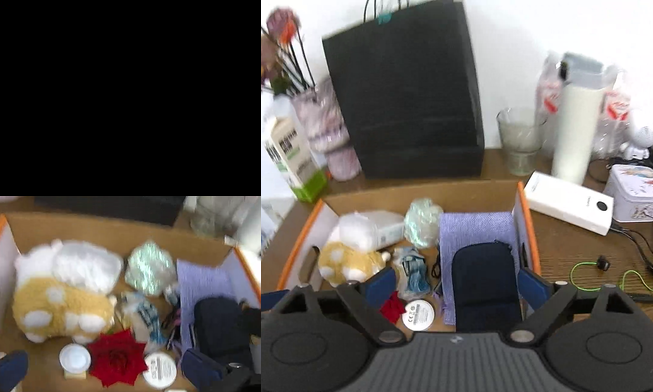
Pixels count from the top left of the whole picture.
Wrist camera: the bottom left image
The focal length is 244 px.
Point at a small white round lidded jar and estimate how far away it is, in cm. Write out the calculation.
Location: (74, 358)
Edge pixels: (59, 361), (91, 361)
Apparent size = 91 − 59 = 32 px
Actual size ≈ 3.1 cm
Depth = focal length × actual size / apparent size = 244 × 3.1 / 32 = 23.6 cm
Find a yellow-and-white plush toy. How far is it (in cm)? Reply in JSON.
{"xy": [59, 308], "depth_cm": 22.9}
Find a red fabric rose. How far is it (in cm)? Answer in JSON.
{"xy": [116, 358], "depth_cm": 23.6}
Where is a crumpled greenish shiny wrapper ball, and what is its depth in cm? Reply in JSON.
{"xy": [150, 266], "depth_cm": 29.4}
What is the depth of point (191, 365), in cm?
12.8
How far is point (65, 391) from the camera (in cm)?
22.7
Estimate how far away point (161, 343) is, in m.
0.256
